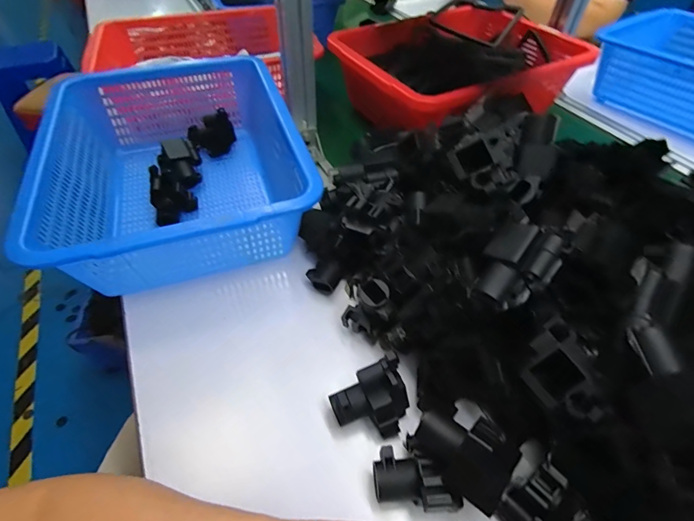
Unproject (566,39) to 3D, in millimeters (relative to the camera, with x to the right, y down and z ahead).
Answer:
(386, -391, 697)

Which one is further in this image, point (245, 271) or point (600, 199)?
point (245, 271)

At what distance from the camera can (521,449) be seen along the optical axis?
0.312m

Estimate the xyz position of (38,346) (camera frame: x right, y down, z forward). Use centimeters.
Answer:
(-105.0, 29.1, 126.7)

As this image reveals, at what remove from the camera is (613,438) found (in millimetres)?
266

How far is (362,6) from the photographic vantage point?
4.458ft

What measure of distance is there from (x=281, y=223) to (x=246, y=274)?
10.1 cm

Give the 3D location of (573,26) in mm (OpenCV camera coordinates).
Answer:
(420, -433, 733)

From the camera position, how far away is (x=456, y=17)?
79.8 centimetres

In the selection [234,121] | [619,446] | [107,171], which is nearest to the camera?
[619,446]

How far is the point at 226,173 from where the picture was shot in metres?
0.608

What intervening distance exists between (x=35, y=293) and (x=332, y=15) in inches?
57.69

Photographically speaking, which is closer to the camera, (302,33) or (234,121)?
(302,33)

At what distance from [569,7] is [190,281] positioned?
2.643 feet

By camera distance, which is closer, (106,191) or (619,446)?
(619,446)

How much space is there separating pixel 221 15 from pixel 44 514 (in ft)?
3.166

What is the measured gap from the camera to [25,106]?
1.389 m

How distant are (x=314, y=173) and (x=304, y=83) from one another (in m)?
0.250

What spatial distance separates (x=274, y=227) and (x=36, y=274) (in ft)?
5.053

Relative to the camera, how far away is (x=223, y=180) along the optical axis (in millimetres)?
600

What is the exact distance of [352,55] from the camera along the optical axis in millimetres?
576

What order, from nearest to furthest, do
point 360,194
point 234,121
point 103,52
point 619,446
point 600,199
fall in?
point 619,446, point 600,199, point 360,194, point 234,121, point 103,52

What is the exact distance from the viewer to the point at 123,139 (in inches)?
24.93
